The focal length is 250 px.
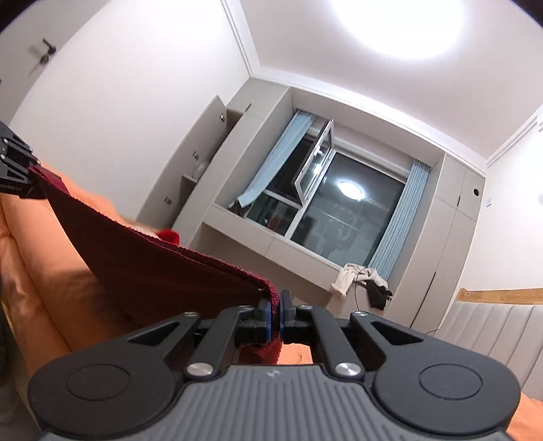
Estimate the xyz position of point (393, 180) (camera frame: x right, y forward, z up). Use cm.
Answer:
(148.1, 295.5, 74.4)

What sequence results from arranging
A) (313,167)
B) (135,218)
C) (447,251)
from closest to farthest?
1. (447,251)
2. (135,218)
3. (313,167)

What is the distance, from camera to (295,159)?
3050 millimetres

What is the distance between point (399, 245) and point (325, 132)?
1411 millimetres

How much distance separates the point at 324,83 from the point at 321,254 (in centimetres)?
202.1

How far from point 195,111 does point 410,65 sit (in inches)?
83.21

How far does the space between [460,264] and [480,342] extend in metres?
1.202

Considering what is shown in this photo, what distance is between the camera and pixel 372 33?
1.502 m

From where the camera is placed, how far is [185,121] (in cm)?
222.2

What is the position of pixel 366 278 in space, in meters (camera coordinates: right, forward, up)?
(0.756, 2.041, -0.335)

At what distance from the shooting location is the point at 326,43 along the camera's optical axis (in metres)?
1.875

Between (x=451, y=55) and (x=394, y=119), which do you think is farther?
(x=394, y=119)

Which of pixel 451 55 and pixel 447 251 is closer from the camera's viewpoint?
pixel 451 55

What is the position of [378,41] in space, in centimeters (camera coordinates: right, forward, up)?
(87.2, 156.1, 169.2)

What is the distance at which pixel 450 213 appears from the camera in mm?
2005

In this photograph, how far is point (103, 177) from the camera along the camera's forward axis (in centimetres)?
170.9

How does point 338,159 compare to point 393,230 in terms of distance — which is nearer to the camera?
point 393,230

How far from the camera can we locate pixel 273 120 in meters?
2.634

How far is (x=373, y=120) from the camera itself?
239.8 cm

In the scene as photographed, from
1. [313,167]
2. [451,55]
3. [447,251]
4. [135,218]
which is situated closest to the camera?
[451,55]

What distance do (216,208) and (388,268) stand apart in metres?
1.800

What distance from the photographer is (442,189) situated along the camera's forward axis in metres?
2.069

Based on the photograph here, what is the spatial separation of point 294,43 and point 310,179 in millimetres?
1580
